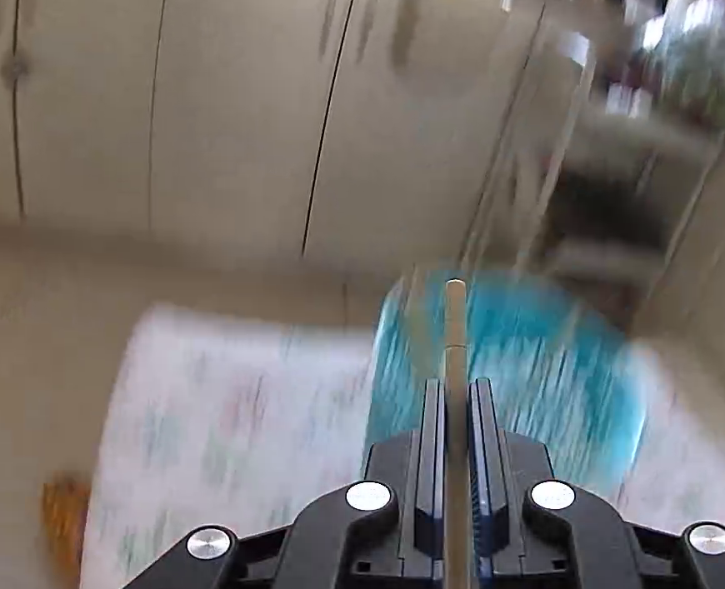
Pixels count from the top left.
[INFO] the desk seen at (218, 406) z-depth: 35.7 centimetres
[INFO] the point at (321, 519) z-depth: 7.8 centimetres
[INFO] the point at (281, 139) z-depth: 101.1 centimetres
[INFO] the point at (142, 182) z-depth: 104.8 centimetres
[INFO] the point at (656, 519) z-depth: 32.5 centimetres
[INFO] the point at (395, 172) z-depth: 105.9 centimetres
